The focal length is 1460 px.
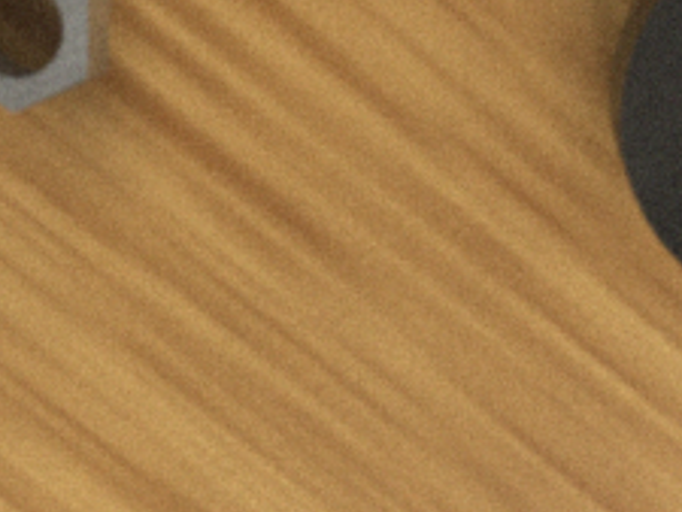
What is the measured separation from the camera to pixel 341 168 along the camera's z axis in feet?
0.55

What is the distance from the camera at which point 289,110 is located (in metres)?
0.17

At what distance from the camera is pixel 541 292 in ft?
0.55

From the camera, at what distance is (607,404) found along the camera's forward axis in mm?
170
